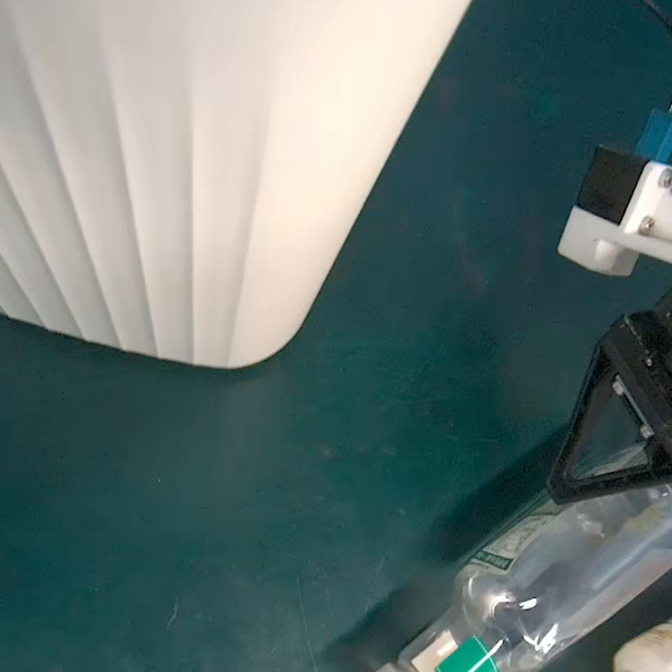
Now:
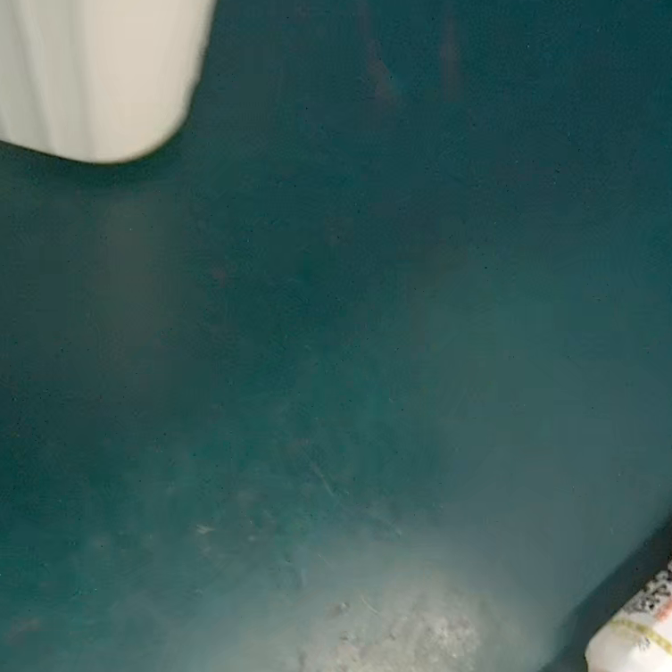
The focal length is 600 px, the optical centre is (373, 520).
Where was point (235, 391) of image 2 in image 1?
[334, 553]
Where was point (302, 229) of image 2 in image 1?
[397, 403]
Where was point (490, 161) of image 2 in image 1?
[568, 328]
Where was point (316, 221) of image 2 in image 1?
[409, 395]
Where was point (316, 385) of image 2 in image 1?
[407, 544]
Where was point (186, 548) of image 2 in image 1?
out of view
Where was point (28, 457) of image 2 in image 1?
[156, 621]
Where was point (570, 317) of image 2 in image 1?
hidden
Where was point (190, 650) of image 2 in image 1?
out of view
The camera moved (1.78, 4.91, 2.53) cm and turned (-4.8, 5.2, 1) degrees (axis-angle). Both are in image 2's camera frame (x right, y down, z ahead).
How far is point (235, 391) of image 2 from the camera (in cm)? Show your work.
Same point in image 1: (334, 553)
Lens distortion: small, but non-square pixels can throw off triangulation
Estimated depth ≈ 29.0 cm
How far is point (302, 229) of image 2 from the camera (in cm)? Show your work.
Same point in image 1: (397, 403)
Lens distortion: small, but non-square pixels can throw off triangulation
Estimated depth ≈ 30.3 cm
